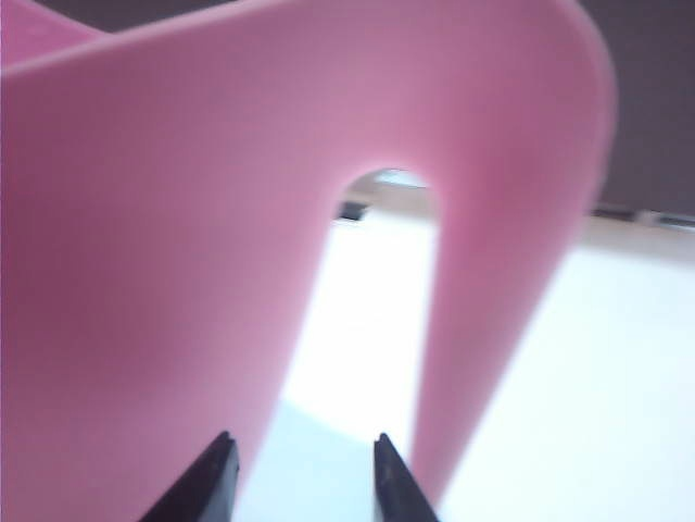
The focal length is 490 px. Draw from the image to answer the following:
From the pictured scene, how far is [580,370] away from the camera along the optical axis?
33.4cm

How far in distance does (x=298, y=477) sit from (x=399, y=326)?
0.478 feet

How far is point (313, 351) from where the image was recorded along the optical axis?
323 mm

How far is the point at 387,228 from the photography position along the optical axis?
514 millimetres

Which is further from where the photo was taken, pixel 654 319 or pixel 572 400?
pixel 654 319

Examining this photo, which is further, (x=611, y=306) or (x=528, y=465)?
(x=611, y=306)

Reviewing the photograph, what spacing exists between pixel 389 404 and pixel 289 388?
0.059 meters

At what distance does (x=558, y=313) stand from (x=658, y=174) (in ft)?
0.912

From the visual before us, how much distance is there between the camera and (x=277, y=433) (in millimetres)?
261

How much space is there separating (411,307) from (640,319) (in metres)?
0.188

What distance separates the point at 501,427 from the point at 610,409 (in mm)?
77

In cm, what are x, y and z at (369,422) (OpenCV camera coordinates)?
(0.9, 9.0, 27.3)

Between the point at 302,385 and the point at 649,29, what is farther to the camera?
the point at 649,29

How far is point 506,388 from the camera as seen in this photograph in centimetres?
31.0

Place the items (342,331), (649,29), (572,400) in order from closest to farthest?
1. (572,400)
2. (342,331)
3. (649,29)

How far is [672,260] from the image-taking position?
0.514 metres

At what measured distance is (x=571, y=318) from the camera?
39.3 centimetres

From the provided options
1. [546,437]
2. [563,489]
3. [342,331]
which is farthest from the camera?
[342,331]

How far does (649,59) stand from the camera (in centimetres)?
50.5

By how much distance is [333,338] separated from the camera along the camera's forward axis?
337mm

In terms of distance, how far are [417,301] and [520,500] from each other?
176 millimetres

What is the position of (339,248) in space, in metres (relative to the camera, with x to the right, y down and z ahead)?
(-0.013, -0.010, 0.461)

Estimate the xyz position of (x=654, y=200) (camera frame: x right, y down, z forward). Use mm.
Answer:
(348, -68, 575)
